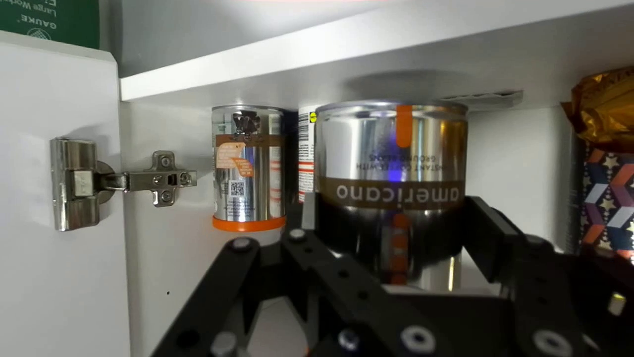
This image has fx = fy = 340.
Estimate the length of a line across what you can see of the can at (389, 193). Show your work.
Actual size ≈ 6.7 cm
Edge pixels: (315, 190), (463, 197)
Size in pixels = √((463 - 315)² + (197 - 190)²) = 148 px
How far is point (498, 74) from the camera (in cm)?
18.6
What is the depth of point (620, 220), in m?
0.241
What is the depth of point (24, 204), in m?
0.236
